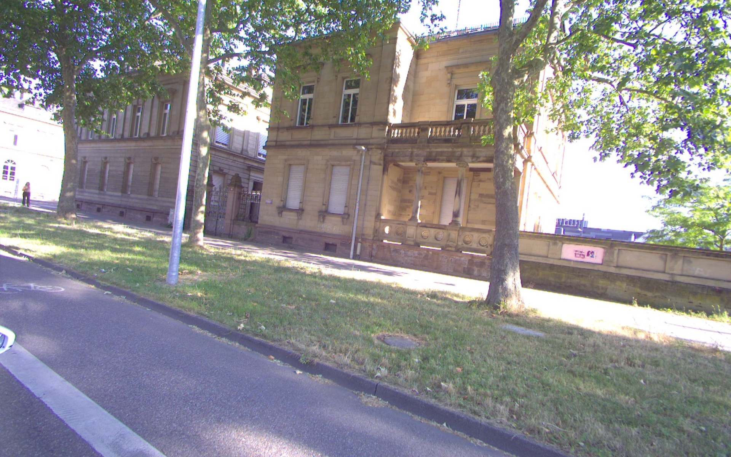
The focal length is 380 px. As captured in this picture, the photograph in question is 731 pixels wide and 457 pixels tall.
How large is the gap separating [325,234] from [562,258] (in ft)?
30.8

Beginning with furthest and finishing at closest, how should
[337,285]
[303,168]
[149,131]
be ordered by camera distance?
[149,131] → [303,168] → [337,285]

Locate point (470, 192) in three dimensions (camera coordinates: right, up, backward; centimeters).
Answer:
(420, 183, -1538)

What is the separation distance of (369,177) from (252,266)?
7.20 metres

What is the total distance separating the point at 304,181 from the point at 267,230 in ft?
10.4

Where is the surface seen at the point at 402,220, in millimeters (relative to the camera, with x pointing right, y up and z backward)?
(1582, 799, -17004)

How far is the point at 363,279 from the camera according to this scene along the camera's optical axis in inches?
388

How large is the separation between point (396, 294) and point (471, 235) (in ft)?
20.6

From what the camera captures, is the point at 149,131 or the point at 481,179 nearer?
the point at 481,179

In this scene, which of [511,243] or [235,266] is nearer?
[511,243]

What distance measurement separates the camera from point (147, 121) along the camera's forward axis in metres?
25.2

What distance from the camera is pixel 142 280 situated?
22.8 feet

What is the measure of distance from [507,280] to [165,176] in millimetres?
22959

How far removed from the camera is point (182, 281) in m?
7.22

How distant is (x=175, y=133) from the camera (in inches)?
915

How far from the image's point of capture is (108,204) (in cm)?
2718

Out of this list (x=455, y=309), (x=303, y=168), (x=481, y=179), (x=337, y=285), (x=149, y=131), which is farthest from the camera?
(x=149, y=131)

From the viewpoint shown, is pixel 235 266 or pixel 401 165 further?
pixel 401 165

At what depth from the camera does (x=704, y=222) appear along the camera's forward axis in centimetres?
1499

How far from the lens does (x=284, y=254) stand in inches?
575

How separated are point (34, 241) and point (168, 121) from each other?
1553cm

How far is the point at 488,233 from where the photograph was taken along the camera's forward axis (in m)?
13.1

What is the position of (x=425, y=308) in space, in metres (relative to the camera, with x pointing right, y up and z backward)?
(1.10, -1.26, -7.08)
